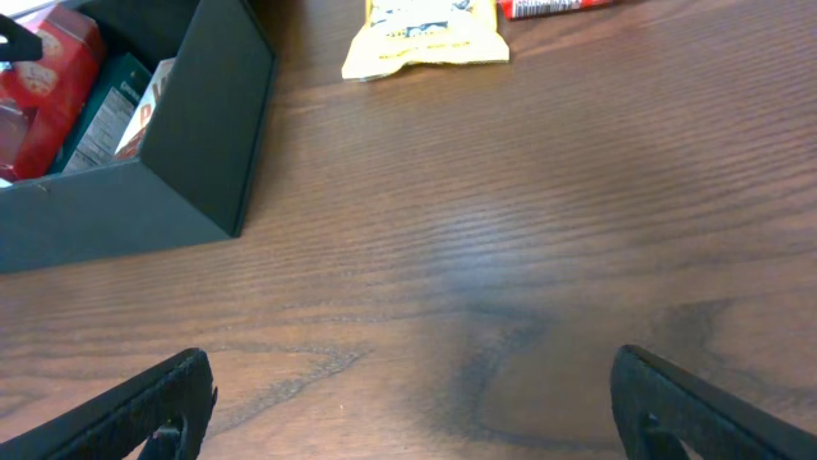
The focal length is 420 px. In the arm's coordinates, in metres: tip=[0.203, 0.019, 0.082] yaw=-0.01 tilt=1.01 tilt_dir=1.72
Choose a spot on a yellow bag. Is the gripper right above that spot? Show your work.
Yellow bag: pixel (427, 33)
Where the gripper would land: (461, 429)
Error right in the image ≈ -0.003 m
Error up in the image ≈ 0.234 m
Image right, in the arm's axes = (cos(yaw), sin(yaw)) = (cos(-0.01), sin(-0.01)) = (1.000, -0.010)
Image up, in the arm's axes = (-sin(yaw), cos(yaw)) = (0.010, 1.000)
Move = error right × image right + error up × image up = -0.003 × (1.000, -0.010) + 0.234 × (0.010, 1.000) = (-0.001, 0.234) m
New position = tip + move = (0.203, 0.019) + (-0.001, 0.234) = (0.202, 0.253) m
Length of the move = √((-0.001)² + 0.234²) = 0.234 m
Lined up (within 0.02 m)? 0.234 ≥ 0.02, so no
